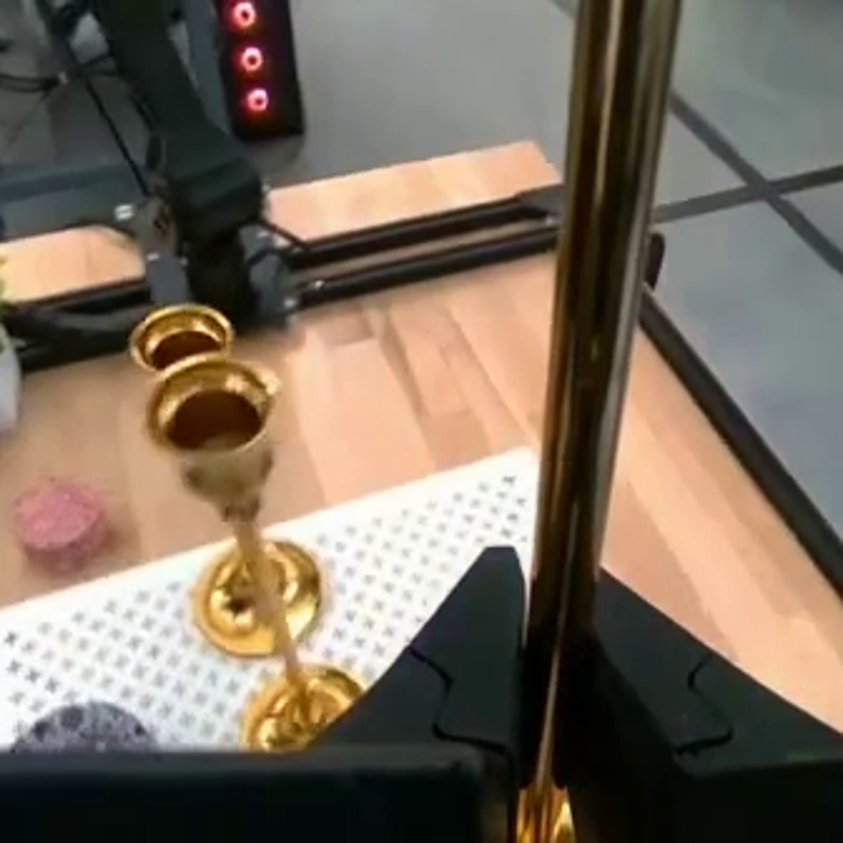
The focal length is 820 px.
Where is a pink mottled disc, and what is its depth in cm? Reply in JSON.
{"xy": [61, 525], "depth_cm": 61.0}
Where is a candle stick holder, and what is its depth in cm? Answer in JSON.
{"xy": [212, 397], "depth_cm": 20.4}
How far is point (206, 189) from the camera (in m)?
0.637
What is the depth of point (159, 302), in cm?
73.6
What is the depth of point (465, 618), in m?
0.082
